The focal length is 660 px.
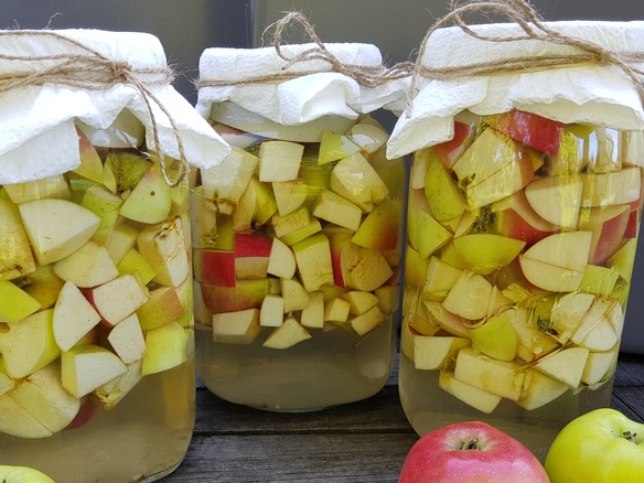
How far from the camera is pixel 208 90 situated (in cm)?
65

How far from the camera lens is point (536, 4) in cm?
77

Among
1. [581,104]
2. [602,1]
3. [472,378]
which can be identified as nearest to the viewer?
[581,104]

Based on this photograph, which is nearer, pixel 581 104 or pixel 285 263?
pixel 581 104

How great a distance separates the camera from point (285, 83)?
61 cm

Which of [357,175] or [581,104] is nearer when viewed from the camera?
[581,104]

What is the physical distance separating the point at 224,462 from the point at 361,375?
0.60ft

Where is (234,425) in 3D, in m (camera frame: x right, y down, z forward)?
(-0.09, 0.19, 0.68)

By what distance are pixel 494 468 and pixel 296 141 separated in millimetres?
347

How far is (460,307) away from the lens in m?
0.59

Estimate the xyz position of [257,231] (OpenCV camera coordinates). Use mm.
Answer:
(-65, -10, 656)

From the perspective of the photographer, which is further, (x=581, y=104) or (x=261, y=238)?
(x=261, y=238)

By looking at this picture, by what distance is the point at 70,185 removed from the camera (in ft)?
1.58

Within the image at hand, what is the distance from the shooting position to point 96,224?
1.63 feet

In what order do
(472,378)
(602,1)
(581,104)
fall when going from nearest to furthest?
1. (581,104)
2. (472,378)
3. (602,1)

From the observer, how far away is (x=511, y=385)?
0.59 meters

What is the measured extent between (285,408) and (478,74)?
0.39 metres

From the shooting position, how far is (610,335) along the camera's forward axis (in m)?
0.61

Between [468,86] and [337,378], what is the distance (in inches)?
13.1

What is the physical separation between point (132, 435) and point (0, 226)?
0.68ft

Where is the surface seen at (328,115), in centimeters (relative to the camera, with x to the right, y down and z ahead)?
(1, -12, 65)

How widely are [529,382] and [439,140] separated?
0.23m

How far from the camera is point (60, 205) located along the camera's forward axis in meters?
0.48
